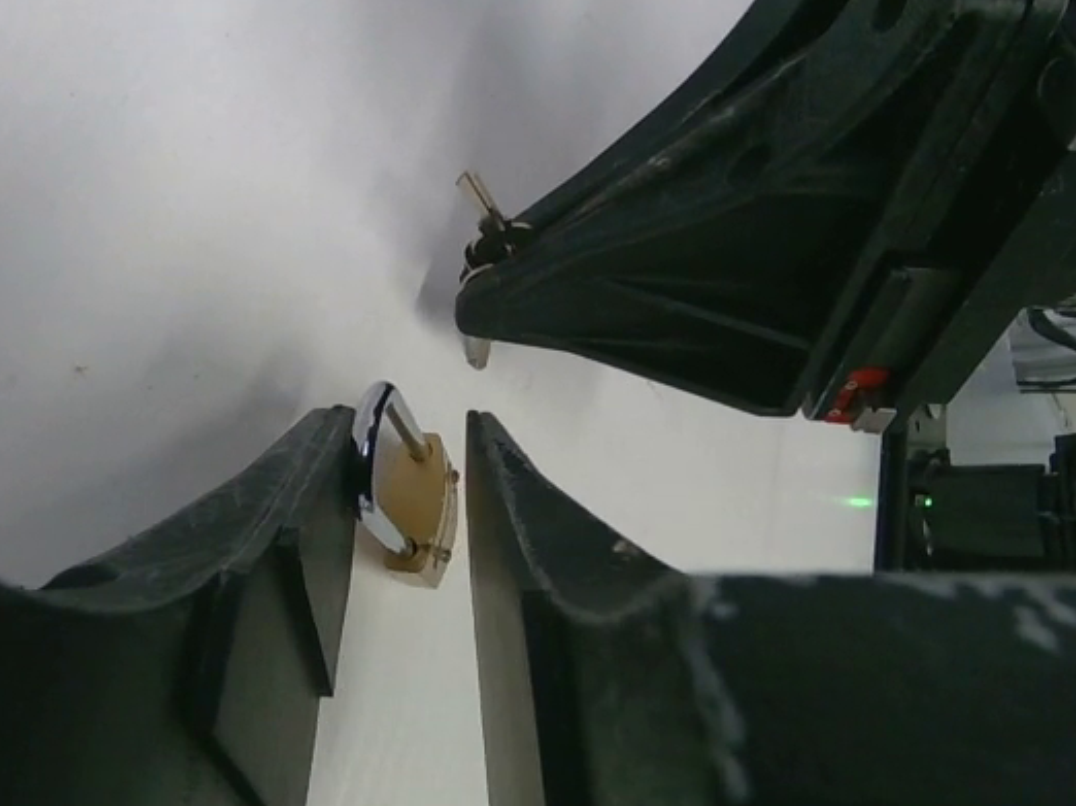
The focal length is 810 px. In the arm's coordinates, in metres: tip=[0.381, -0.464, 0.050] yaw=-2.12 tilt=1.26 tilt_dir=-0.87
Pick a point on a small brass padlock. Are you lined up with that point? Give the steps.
Small brass padlock: pixel (409, 495)
Where the gripper would land if lowered vertically: (295, 437)
Offset right in the image ≈ 0.014 m
Offset up in the image ≈ -0.013 m
Image right, in the arm's axes = (cos(yaw), sin(yaw)) = (cos(-2.12), sin(-2.12)) = (-0.522, -0.853)
Image up, in the arm's axes = (-sin(yaw), cos(yaw)) = (0.853, -0.522)
Move = offset right · image right + offset up · image up = 0.014 · (-0.522, -0.853) + (-0.013) · (0.853, -0.522) = (-0.018, -0.005) m
Target = tip + move = (0.381, -0.464) + (-0.018, -0.005) = (0.363, -0.469) m
Length of the move = √((-0.018)² + (-0.005)²) = 0.019 m
Lined up (within 0.02 m)? 0.019 < 0.02, so yes
